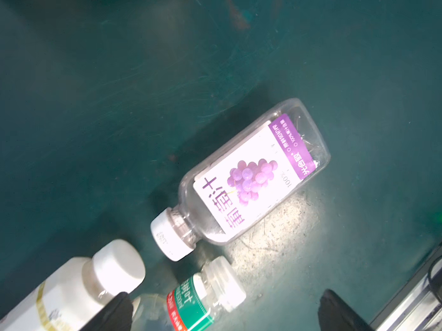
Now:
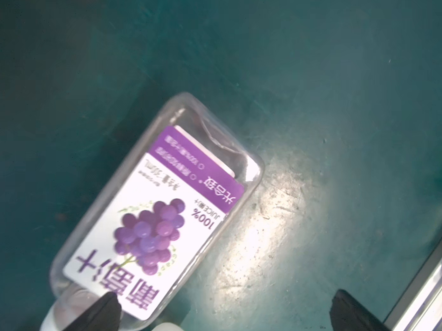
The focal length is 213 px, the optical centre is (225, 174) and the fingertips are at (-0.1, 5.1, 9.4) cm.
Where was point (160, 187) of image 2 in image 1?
[268, 149]
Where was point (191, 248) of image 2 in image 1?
[273, 196]
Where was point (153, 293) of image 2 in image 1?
[240, 220]
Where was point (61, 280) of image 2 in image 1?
[189, 190]
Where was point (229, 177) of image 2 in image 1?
[309, 157]
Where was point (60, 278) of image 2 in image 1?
[189, 188]
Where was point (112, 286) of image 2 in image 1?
[218, 205]
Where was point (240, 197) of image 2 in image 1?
[310, 173]
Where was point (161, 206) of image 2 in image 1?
[263, 162]
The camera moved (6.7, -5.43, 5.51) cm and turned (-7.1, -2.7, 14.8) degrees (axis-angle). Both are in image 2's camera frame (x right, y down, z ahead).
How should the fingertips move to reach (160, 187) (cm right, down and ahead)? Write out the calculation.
Match in image 1: (268, 149)
Lens distortion: small
With the camera's turn undone = (268, 149) rotated by (7.1, 2.7, -14.8) degrees = (268, 110)
Disparity in x = 268 - 160 = 108 px
Pixels from centre = 268 - 225 = 43 px
Depth = (focal length × move right - pixels from centre × move ahead) / disparity = (213 × 6.7 - 43 × 5.51) / 108 = (1427.1 - 236.93) / 108 = 1190.17 / 108 = 11.0 cm
Right of the camera = (x - centre x) × depth / focal length = (160 - 225) × 11.0 / 213 = -3.4 cm
Down from the camera = (y - centre y) × depth / focal length = (187 - 174) × 11.0 / 213 = 0.7 cm
Offset = (right, down, depth) - fingertips = (-3.4, 0.7, 11.0) - (-0.1, 5.1, 9.4) = (-3.3, -4.4, 1.6) cm
Is that point where the fingertips would close? no
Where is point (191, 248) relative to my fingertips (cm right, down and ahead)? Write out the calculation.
Match in image 1: (273, 196)
Lens distortion: small
With the camera's turn undone = (273, 196) rotated by (7.1, 2.7, -14.8) degrees = (284, 156)
Disparity in x = 284 - 191 = 93 px
Pixels from centre = 284 - 225 = 59 px
Depth = (focal length × move right - pixels from centre × move ahead) / disparity = (213 × 6.7 - 59 × 5.51) / 93 = (1427.1 - 325.09) / 93 = 1102.01 / 93 = 11.8 cm
Right of the camera ≈ -1.9 cm
Down from the camera ≈ 3.8 cm
Offset = (right, down, depth) - fingertips = (-1.9, 3.8, 11.8) - (-0.1, 5.1, 9.4) = (-1.8, -1.3, 2.4) cm
Is that point where the fingertips would close? no
